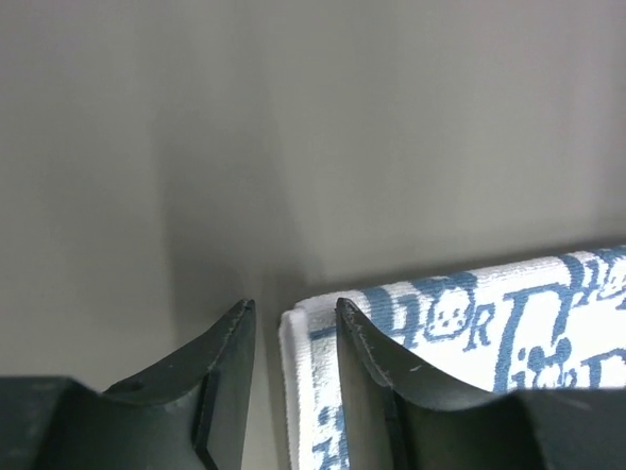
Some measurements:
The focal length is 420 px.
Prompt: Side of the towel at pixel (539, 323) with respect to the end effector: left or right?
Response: right

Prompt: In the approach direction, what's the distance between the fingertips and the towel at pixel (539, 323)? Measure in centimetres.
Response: 2.4

